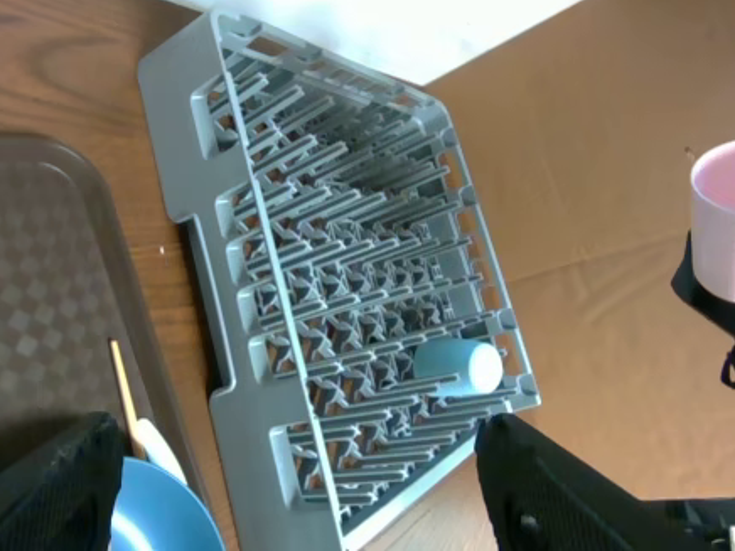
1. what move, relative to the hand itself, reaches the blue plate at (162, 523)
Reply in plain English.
94 mm to the left, 254 mm down and 175 mm forward in the gripper frame.
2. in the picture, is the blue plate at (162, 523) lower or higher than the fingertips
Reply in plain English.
The blue plate at (162, 523) is lower in the picture.
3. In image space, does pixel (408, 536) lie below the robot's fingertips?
Yes.
